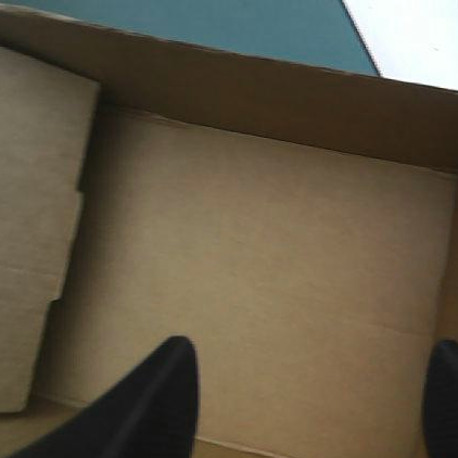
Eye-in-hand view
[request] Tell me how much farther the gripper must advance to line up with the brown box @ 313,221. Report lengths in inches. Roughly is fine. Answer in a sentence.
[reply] In the gripper's forward direction, the gap from the tips to the brown box @ 313,221 measures 7 in.
